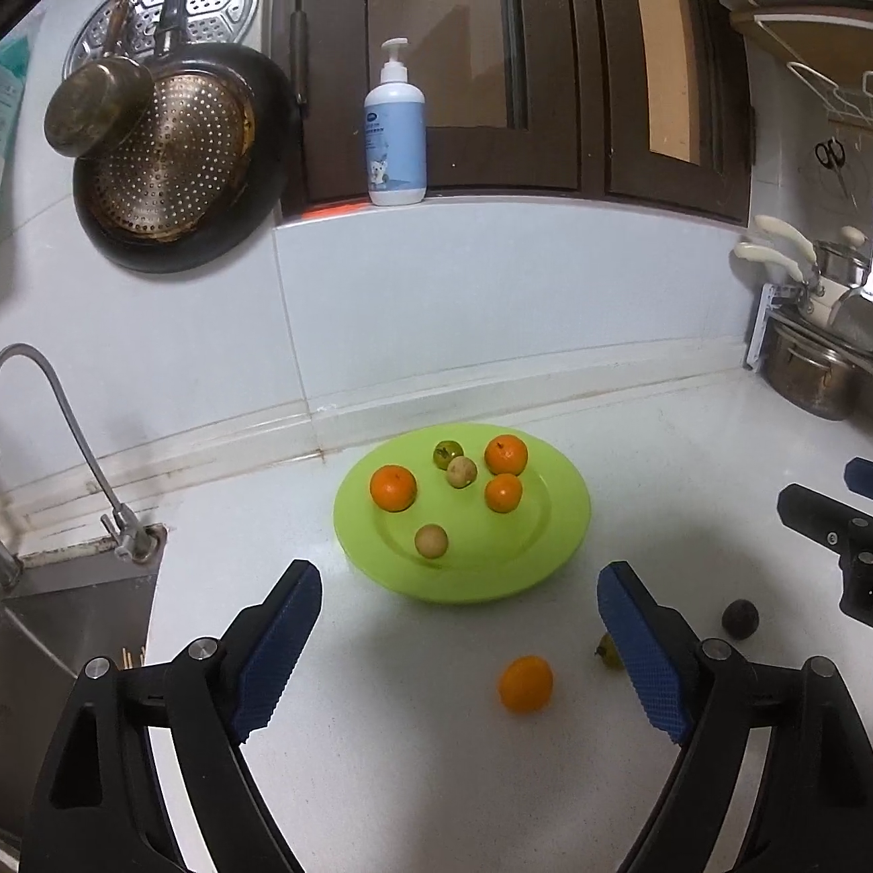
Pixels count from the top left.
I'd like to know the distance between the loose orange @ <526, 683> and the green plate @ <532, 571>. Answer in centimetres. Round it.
roughly 9 centimetres
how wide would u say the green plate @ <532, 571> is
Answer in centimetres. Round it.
roughly 22 centimetres
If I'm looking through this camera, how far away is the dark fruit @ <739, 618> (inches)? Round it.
roughly 9 inches
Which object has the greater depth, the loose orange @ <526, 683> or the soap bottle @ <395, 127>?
the soap bottle
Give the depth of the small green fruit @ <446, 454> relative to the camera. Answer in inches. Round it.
roughly 15 inches
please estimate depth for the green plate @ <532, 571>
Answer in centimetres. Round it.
roughly 29 centimetres
